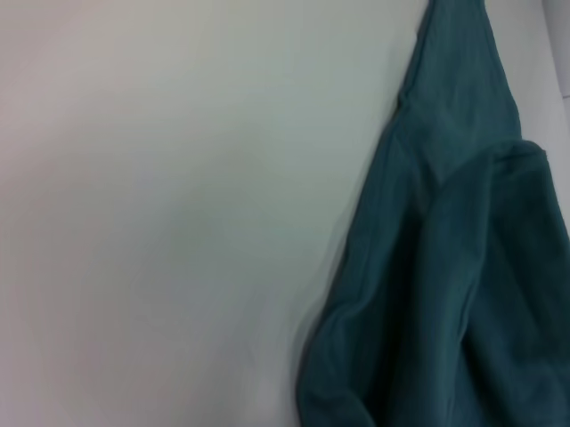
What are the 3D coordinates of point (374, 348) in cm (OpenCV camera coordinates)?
(3.6, 4.9, 20.3)

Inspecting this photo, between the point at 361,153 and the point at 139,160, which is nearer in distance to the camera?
the point at 139,160

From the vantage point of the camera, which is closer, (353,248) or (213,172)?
(213,172)

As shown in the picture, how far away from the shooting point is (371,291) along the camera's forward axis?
0.673 ft

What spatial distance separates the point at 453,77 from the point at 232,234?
25.5 cm

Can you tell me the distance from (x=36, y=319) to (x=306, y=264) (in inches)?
4.00

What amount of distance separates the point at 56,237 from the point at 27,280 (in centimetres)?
1.1

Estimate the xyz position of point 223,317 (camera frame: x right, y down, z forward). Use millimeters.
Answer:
(-15, 28, 151)

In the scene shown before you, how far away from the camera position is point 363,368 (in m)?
0.197

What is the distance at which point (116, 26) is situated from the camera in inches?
5.13

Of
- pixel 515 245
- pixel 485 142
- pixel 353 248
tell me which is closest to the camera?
pixel 353 248

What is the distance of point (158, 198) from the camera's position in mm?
136

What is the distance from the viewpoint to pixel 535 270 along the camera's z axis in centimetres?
26.6

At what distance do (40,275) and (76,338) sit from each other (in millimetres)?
15

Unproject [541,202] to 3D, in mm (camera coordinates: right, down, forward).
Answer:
(124, -7, 259)

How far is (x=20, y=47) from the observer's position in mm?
109

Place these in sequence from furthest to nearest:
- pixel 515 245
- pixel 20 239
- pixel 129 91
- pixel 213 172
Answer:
pixel 515 245 → pixel 213 172 → pixel 129 91 → pixel 20 239

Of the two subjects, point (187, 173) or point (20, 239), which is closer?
point (20, 239)

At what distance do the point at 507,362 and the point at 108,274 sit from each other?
0.224m

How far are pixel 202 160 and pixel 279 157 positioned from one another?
39mm

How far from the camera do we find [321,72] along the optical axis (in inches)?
8.45

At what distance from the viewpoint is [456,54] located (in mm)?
367

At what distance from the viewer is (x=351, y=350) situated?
0.192 metres
